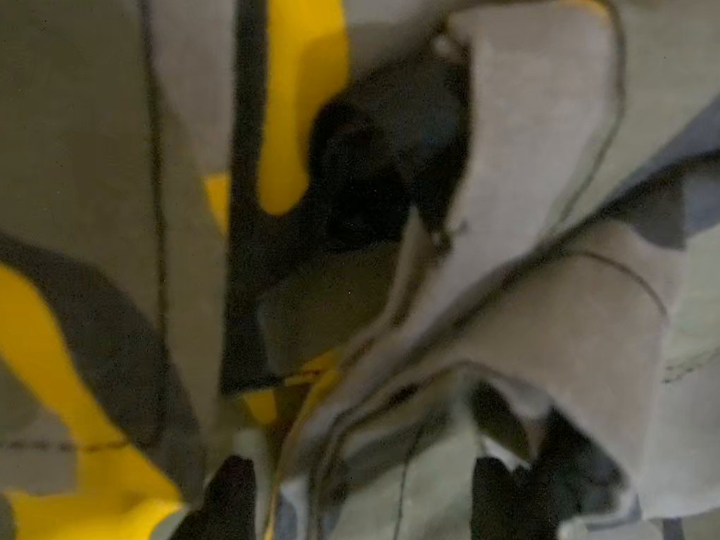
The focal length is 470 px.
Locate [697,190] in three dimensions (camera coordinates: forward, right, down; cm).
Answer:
(8.4, 6.1, -1.4)

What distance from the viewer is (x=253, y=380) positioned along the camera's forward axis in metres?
0.093

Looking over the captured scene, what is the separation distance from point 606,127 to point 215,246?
0.057 m

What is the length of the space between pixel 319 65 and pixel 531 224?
4.0 centimetres

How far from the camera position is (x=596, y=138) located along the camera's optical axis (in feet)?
0.223

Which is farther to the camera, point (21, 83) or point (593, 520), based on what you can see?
point (593, 520)

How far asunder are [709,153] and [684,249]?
18 mm

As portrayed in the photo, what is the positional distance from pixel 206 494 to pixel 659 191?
9.3 centimetres

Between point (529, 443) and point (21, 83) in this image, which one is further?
point (529, 443)

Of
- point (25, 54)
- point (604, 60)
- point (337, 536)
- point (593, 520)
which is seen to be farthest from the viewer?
point (337, 536)

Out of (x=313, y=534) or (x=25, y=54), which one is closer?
(x=25, y=54)

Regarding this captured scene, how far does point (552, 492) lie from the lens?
8.4 centimetres

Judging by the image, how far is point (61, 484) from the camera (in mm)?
72

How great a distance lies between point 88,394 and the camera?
0.064 m

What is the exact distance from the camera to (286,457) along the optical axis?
101mm

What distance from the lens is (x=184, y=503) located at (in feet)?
0.250

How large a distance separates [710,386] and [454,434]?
9.9cm

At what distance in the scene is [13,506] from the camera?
94 millimetres

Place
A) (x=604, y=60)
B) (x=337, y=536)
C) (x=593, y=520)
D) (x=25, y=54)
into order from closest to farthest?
1. (x=25, y=54)
2. (x=604, y=60)
3. (x=593, y=520)
4. (x=337, y=536)

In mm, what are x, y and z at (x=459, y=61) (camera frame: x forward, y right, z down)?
(60, 13, -26)

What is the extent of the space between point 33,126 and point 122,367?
0.102 ft

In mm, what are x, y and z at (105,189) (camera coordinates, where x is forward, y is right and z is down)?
(50, -27, -8)

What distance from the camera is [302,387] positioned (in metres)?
0.100
